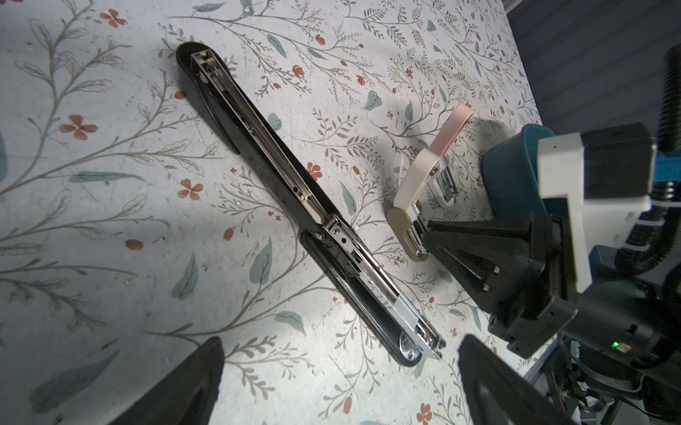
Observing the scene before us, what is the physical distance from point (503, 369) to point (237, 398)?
148mm

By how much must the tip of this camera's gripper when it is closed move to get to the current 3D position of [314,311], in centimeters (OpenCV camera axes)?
(-2.0, 2.0, 9.0)

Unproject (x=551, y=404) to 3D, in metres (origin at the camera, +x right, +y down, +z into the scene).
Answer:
(0.055, 0.047, 0.063)

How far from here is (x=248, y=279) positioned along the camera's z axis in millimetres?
165

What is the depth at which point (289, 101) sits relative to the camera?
0.21 meters

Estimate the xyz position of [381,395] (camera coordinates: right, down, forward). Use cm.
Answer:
(3.4, 14.3, 19.9)

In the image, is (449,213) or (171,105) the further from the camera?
(449,213)

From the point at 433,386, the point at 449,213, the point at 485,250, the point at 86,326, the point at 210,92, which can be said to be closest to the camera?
the point at 86,326

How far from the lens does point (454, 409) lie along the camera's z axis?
0.24 metres

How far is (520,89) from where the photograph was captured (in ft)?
1.81

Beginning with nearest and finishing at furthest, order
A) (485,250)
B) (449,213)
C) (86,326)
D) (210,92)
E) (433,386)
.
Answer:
1. (86,326)
2. (210,92)
3. (485,250)
4. (433,386)
5. (449,213)

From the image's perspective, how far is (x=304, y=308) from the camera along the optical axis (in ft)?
0.59

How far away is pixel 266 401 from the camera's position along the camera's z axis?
154mm

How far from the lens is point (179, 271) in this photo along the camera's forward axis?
14.5 centimetres

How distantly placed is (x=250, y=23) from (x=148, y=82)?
102 millimetres

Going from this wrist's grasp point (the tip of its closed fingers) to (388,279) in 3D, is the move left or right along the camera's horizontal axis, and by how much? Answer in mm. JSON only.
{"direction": "right", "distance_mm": 39}

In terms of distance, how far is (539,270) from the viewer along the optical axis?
164 mm

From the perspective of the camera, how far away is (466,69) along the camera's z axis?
42.2cm

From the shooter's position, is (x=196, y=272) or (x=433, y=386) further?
(x=433, y=386)

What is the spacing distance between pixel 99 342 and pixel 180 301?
0.04 m

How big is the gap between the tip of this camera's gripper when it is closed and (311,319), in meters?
0.09

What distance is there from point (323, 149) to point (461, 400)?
274 mm

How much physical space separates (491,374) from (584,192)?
0.13 meters

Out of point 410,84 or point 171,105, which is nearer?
point 171,105

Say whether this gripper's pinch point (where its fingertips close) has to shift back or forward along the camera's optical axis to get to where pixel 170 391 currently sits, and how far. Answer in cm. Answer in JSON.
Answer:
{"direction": "back", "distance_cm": 2.7}

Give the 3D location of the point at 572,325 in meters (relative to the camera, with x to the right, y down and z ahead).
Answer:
(0.162, 0.074, 0.166)

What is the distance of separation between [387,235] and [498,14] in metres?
0.68
